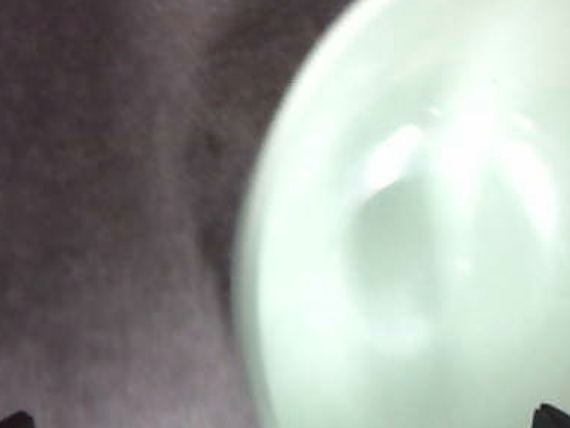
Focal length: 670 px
### What is the true 3D distance from point (431, 328) to point (536, 267)?
They're about 3.7 cm apart.

### What depth does the camera see point (74, 402) at?
It's roughly 15.2 cm from the lens.

### I want to know how far point (132, 9) is from the camera.
The camera is 16.3 cm from point (132, 9).

### Need depth of point (116, 328) from the camera.
15.6 cm.

